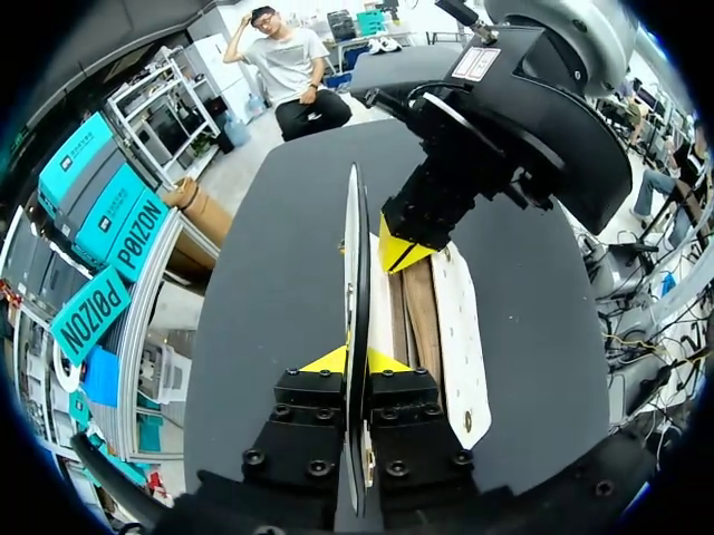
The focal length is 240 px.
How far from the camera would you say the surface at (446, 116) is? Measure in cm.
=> Around 8.3 cm.
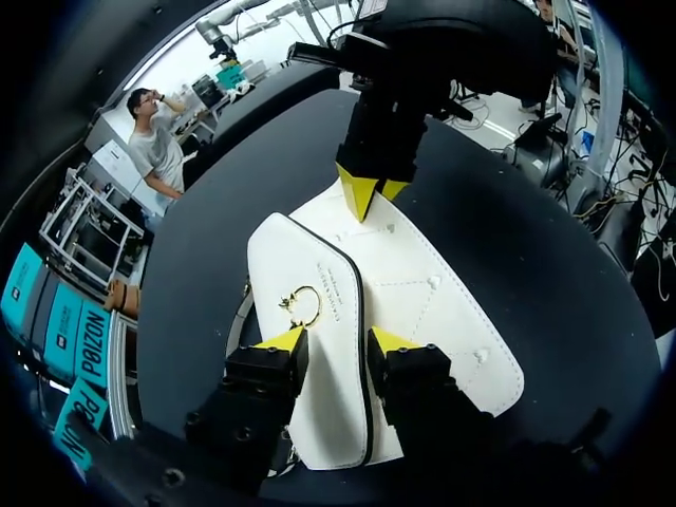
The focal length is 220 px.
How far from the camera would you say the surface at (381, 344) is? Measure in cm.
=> Around 9.1 cm.
